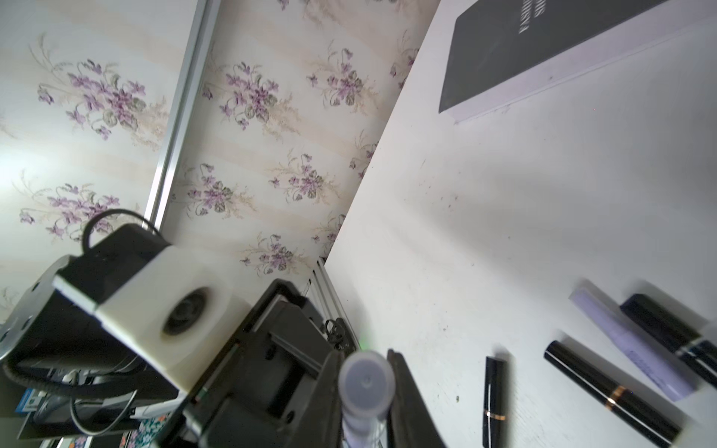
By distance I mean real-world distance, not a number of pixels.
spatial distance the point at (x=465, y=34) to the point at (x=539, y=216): 29.5 centimeters.
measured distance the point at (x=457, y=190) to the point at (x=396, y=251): 14.7 centimeters.
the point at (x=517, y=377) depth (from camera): 25.6 centimeters.
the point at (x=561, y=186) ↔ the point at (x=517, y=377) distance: 19.1 centimeters.
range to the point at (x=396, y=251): 45.5 centimeters.
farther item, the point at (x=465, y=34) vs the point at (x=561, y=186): The point at (x=465, y=34).
